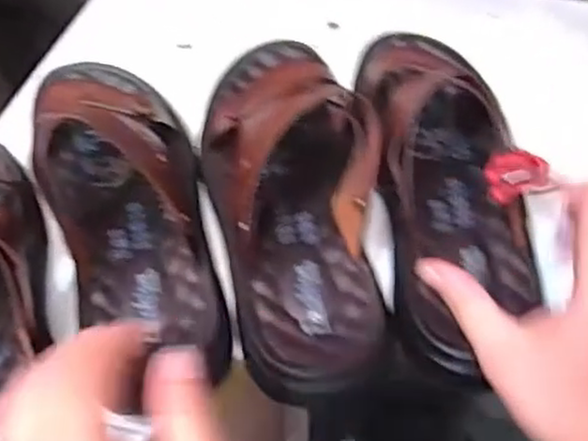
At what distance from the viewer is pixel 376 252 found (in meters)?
0.473

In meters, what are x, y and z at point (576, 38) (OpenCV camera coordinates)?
(0.246, -0.158, 0.617)

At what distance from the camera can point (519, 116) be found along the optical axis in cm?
57.6

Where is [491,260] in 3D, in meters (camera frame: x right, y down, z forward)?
(0.124, 0.025, 0.444)

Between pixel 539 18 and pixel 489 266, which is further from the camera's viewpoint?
pixel 539 18

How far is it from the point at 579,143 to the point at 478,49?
0.133 metres

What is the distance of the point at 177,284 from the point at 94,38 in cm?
29.4

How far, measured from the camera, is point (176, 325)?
0.420 meters

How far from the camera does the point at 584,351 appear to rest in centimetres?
29.8

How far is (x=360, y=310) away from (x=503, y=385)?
4.70 inches

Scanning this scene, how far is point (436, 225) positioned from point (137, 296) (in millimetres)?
195

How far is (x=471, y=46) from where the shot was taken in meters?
0.626

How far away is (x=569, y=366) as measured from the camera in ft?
0.991

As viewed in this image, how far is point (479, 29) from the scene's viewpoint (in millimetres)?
635

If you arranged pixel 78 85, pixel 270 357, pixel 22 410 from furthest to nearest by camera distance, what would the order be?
pixel 78 85 > pixel 270 357 > pixel 22 410

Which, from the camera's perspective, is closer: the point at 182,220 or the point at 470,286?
the point at 470,286

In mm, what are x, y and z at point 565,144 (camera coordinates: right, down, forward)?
(209, -58, 546)

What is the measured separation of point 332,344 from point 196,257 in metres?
0.103

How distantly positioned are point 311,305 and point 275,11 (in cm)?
33.9

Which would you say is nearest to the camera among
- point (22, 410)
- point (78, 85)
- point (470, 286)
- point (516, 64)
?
point (22, 410)

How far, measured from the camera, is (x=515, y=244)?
446mm

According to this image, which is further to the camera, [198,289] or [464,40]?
[464,40]

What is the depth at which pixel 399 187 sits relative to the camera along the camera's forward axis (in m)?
0.429
